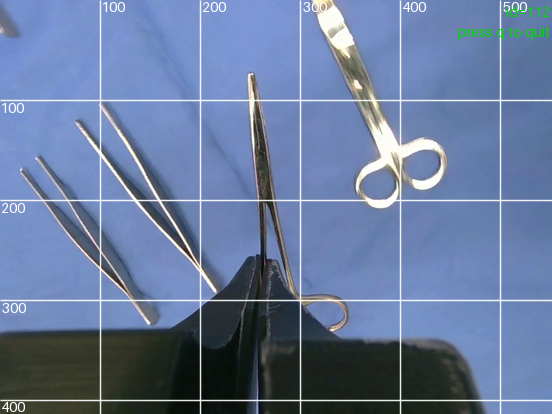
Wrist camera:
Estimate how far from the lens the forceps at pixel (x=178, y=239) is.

22.3 cm

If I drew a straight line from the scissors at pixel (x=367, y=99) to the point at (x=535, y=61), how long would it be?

8.5 cm

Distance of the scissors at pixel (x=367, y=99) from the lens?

18.2 cm

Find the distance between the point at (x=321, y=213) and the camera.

20.9 cm

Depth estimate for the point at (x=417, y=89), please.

17.9 cm

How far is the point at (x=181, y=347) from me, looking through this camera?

3.7 cm

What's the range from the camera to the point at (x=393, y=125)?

18.6 cm

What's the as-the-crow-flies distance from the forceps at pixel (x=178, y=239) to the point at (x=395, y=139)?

14.9 cm

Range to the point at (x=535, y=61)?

16.9 cm

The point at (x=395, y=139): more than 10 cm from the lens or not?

yes

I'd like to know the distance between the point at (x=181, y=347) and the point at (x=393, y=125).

17.8 cm

